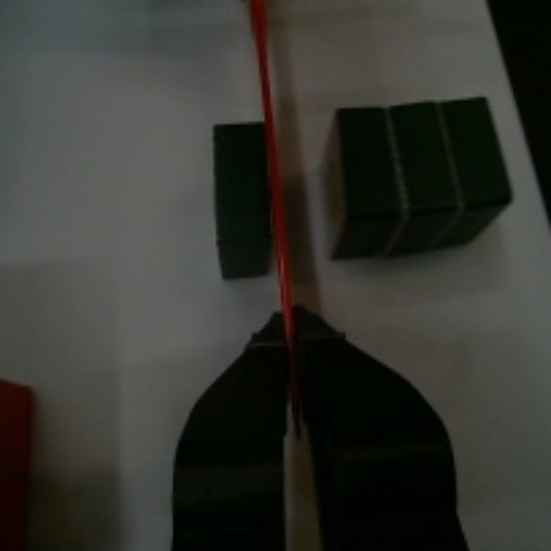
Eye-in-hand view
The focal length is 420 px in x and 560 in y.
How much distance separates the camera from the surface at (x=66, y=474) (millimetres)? 147 millimetres
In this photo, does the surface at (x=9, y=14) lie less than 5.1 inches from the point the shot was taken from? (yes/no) No
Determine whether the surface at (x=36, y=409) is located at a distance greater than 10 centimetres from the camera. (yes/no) Yes
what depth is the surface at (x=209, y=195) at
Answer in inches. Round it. 7 inches
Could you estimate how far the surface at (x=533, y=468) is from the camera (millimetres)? 153 millimetres
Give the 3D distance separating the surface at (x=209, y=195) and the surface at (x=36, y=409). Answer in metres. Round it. 0.09 metres
